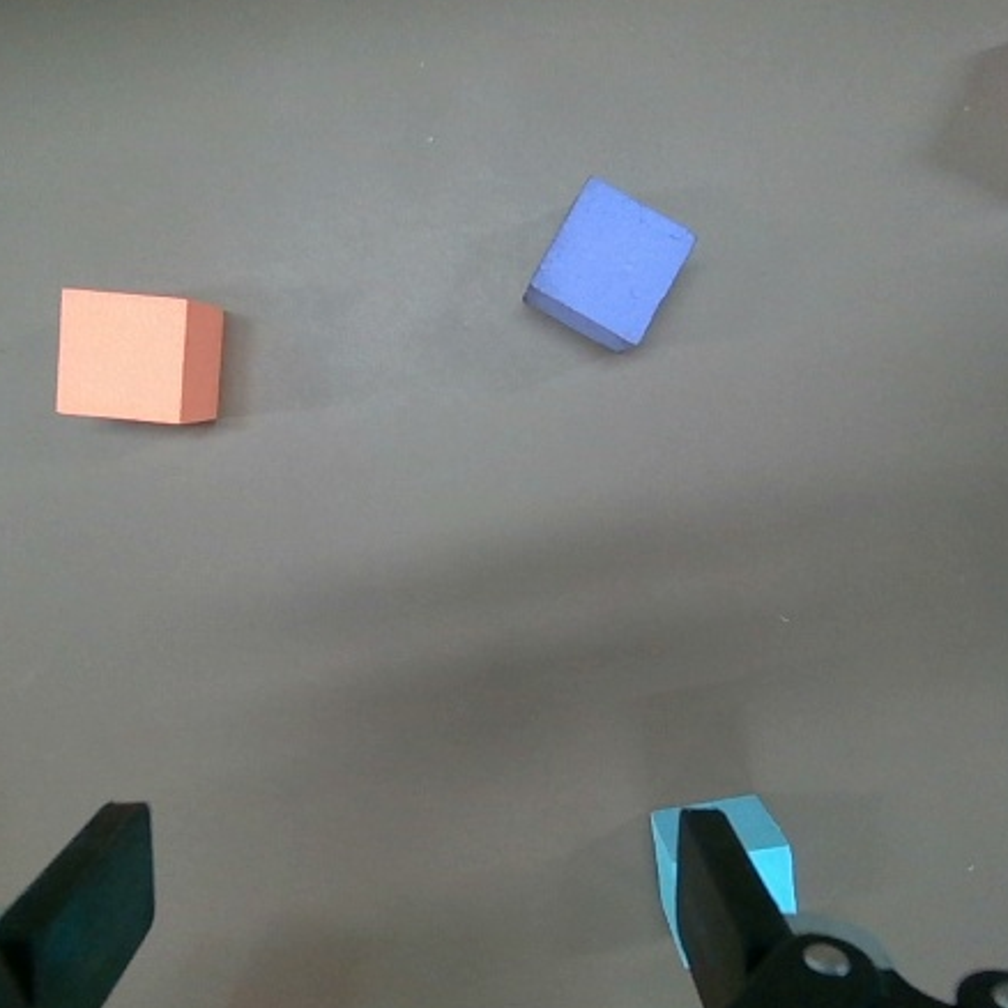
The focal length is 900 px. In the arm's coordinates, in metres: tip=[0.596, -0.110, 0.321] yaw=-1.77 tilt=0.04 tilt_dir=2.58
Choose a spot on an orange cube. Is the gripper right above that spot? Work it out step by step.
Orange cube: pixel (136, 353)
Spot straight below the gripper: (464, 530)
Offset right in the image ≈ -0.151 m
Offset up in the image ≈ 0.098 m
Image right, in the arm's axes = (cos(yaw), sin(yaw)) = (cos(-1.77), sin(-1.77)) = (-0.198, -0.980)
Image up, in the arm's axes = (-sin(yaw), cos(yaw)) = (0.980, -0.198)
Move = offset right · image right + offset up · image up = -0.151 · (-0.198, -0.980) + 0.098 · (0.980, -0.198) = (0.126, 0.129) m
Goal = tip + move = (0.596, -0.110) + (0.126, 0.129) = (0.722, 0.019) m
Length of the move = √(0.126² + 0.129²) = 0.180 m
Lined up (within 0.02 m)? 0.180 ≥ 0.02, so no
